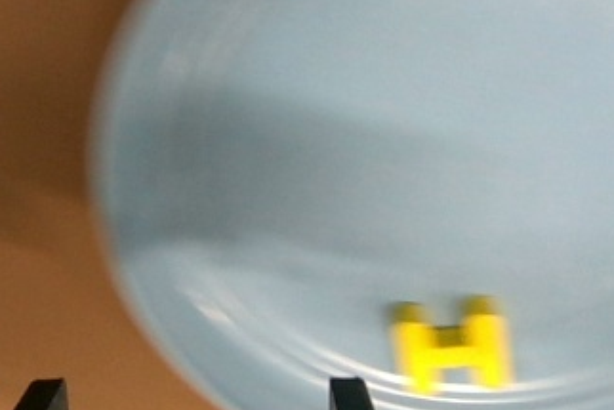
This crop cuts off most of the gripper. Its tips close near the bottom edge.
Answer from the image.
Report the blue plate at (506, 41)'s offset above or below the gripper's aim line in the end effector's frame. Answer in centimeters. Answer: Up: 8.1 centimeters
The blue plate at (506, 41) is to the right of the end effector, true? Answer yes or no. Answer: Yes
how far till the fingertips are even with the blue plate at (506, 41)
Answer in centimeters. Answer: 1.7 centimeters
